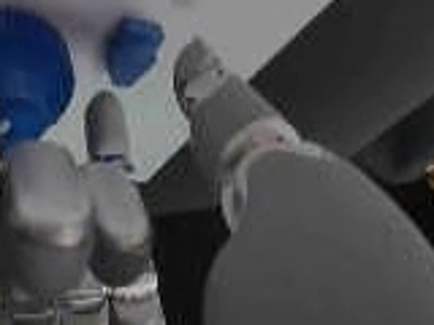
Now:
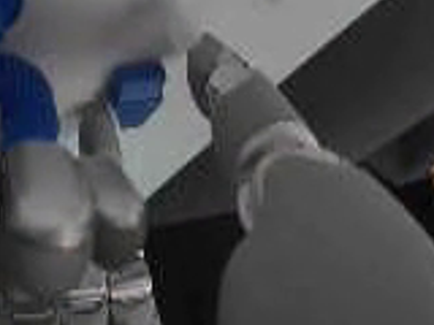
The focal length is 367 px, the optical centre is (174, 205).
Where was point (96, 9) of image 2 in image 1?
out of view
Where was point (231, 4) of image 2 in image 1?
out of view
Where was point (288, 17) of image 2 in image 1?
out of view
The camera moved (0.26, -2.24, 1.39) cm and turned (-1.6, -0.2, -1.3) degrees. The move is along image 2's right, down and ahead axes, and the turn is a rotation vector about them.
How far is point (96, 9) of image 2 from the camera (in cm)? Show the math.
Match in image 1: out of view, so can't triangulate
Depth: about 10.7 cm
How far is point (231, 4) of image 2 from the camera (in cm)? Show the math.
Match in image 1: out of view, so can't triangulate
Depth: about 12.8 cm
